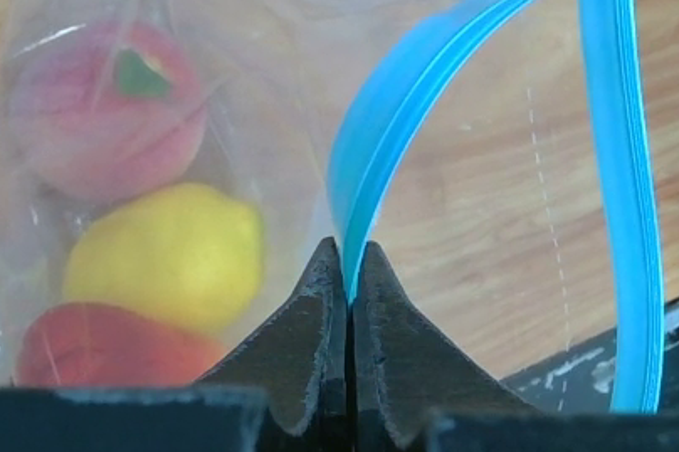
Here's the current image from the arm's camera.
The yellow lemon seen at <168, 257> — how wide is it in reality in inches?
Looks like 3in.
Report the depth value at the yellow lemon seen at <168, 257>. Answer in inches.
It's 11in away.
